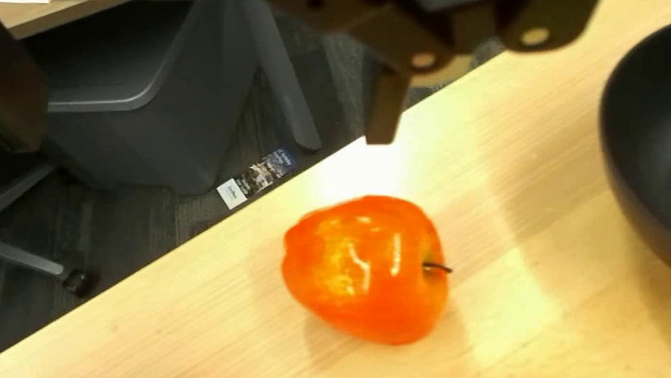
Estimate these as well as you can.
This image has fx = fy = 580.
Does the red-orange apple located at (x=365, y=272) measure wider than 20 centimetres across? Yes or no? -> no
